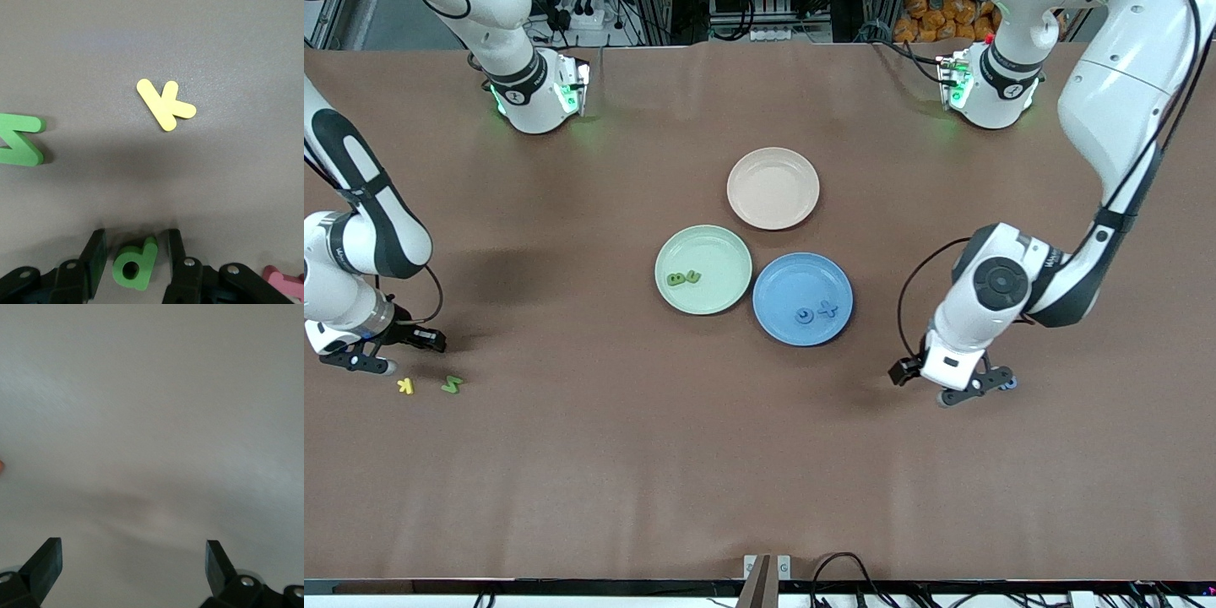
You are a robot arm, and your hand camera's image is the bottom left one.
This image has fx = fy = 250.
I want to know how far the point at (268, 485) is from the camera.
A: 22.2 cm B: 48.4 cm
A: 22.2 cm
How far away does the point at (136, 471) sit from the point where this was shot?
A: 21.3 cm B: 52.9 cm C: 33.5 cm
A: 21.3 cm
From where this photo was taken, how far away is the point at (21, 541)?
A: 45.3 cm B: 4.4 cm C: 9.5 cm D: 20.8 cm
D: 20.8 cm
